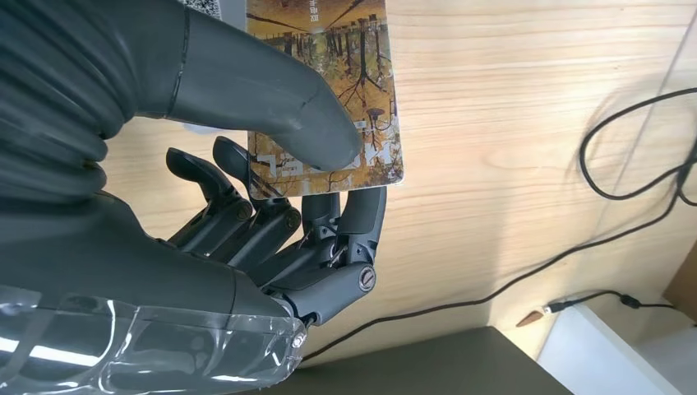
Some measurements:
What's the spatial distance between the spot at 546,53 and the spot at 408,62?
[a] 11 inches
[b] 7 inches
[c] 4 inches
c
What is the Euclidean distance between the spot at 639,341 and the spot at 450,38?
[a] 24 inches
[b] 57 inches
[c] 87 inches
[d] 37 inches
a
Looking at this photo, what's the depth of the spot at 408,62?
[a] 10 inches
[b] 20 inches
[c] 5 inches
a
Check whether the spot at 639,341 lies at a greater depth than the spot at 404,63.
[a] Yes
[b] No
a
